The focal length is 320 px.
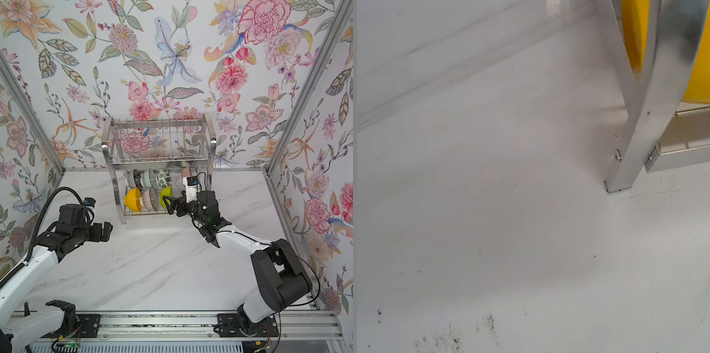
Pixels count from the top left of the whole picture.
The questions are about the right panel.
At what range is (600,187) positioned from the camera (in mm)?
253

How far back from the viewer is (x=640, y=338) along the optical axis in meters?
0.214

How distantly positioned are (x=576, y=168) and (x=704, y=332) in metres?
0.150

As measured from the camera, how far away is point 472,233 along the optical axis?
0.822ft

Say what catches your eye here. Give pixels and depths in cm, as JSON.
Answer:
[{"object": "table", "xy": [379, 169], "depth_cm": 27.3}]

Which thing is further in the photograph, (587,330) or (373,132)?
(373,132)

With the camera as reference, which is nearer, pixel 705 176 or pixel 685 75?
pixel 685 75

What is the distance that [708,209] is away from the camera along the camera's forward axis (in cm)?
23.9

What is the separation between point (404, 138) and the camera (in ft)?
0.919

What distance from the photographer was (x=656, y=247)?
0.766 feet

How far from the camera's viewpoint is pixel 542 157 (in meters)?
0.265

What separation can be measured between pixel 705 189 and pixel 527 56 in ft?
0.612

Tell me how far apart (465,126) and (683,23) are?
198 millimetres

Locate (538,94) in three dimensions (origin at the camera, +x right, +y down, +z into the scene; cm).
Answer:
(0.7, -6.4, 28.4)

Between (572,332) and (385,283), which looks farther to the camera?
(385,283)

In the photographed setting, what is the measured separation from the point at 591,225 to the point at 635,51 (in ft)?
0.392

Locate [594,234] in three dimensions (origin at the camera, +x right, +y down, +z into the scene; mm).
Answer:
(47, 41, 241)

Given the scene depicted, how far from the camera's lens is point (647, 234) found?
237 millimetres
